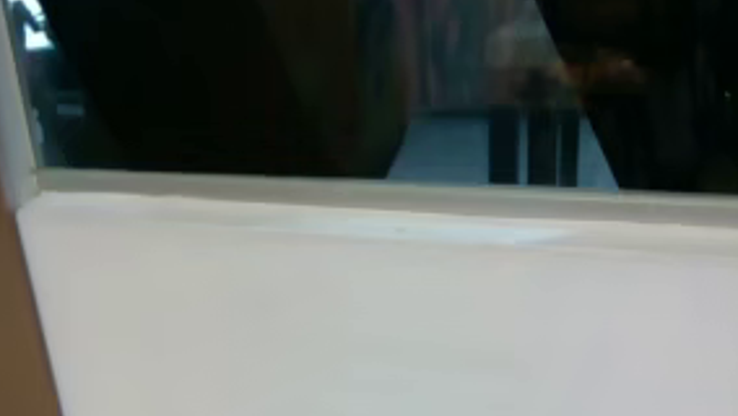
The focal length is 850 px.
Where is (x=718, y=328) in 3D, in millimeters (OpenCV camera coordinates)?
(239, 83, 578)

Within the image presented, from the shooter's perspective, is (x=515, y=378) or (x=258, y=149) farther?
(x=258, y=149)

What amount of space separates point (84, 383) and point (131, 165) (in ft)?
0.709

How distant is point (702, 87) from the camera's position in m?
0.578

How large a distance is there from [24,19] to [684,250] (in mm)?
580

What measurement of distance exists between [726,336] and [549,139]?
0.184 m

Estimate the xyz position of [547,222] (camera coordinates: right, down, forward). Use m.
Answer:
(0.129, 0.011, 0.614)

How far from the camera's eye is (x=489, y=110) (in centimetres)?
63.3

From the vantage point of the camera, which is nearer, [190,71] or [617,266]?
[617,266]

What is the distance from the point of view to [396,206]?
0.661 m

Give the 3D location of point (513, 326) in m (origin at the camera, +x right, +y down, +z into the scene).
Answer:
(0.107, 0.089, 0.629)

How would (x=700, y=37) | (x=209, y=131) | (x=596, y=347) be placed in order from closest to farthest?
(x=700, y=37)
(x=596, y=347)
(x=209, y=131)

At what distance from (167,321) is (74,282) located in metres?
0.098

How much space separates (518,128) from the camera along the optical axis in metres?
0.629

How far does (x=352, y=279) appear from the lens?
66.0cm

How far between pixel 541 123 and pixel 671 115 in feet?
0.294

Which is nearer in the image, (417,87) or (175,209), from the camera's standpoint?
(417,87)

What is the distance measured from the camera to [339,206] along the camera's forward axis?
0.674 metres

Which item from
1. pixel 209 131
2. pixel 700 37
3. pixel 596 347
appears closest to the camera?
pixel 700 37

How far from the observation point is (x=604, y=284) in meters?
0.596

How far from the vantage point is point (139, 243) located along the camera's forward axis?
71.9 cm

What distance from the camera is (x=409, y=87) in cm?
64.8

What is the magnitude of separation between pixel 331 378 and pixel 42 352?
0.960 ft
